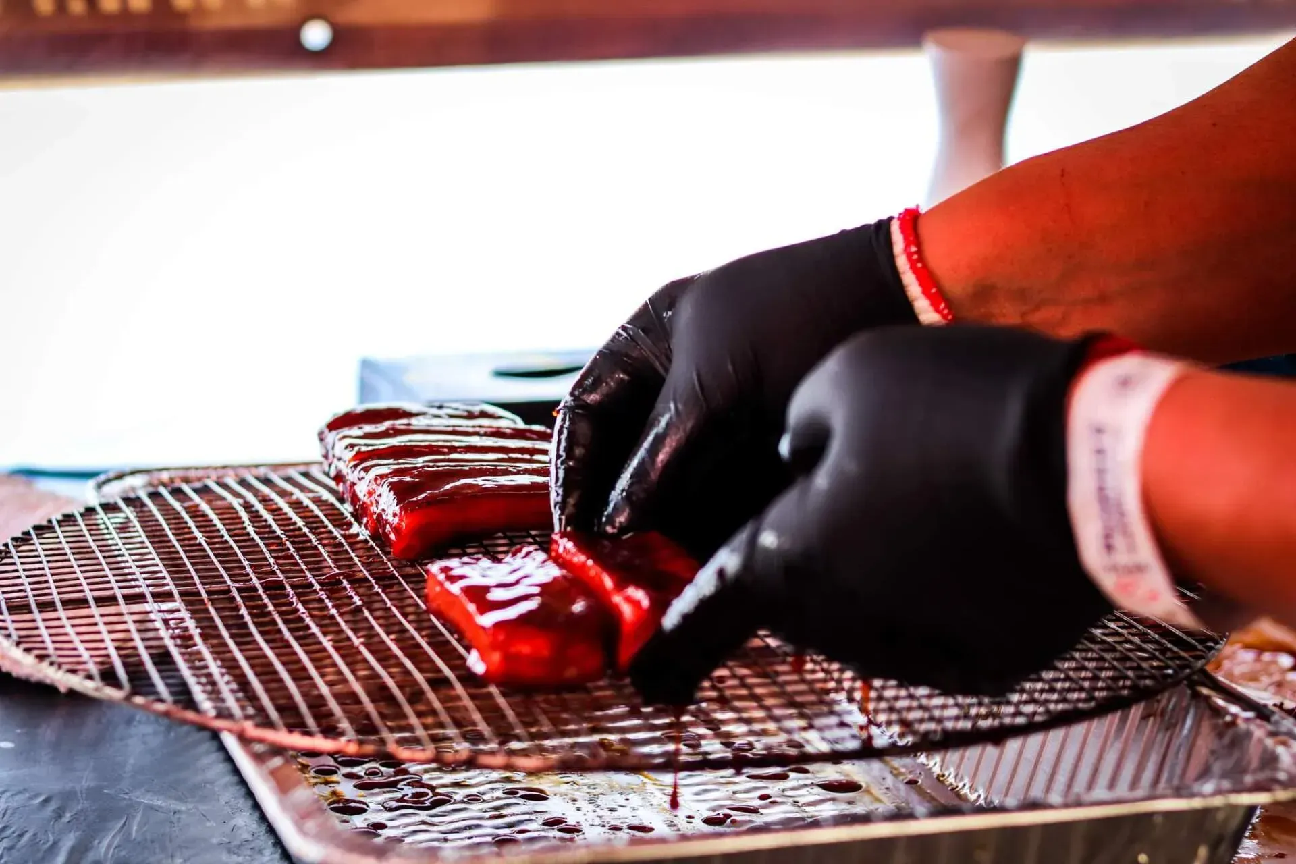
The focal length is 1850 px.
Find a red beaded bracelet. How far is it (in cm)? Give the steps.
Location: (919, 271)
Endpoints: (900, 214), (936, 322)
Apparent size = sqrt((936 - 900)^2 + (322 - 214)^2) = 114 px
True size ≈ 4.0 cm
Distance = focal length * true size / apparent size = 1850 * 4.0 / 114 = 64.9 cm
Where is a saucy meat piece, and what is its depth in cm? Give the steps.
Location: (437, 470)
Endpoints: (325, 463), (546, 480)
Apparent size = sqrt((546 - 325)^2 + (480 - 463)^2) = 222 px
True size ≈ 8.6 cm
Distance = focal length * true size / apparent size = 1850 * 8.6 / 222 = 71.7 cm
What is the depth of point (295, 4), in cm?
100.3
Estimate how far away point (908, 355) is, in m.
0.508
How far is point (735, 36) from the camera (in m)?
1.099
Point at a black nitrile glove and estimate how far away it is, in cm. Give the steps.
Location: (907, 521)
Endpoints: (670, 703), (1090, 342)
Apparent size = sqrt((1090 - 670)^2 + (703 - 342)^2) = 554 px
True size ≈ 15.3 cm
Distance = focal length * true size / apparent size = 1850 * 15.3 / 554 = 51.1 cm
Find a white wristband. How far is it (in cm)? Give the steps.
Location: (1118, 484)
Endpoints: (1108, 360), (1132, 611)
Apparent size = sqrt((1132 - 1108)^2 + (611 - 360)^2) = 252 px
True size ≈ 6.6 cm
Distance = focal length * true size / apparent size = 1850 * 6.6 / 252 = 48.5 cm
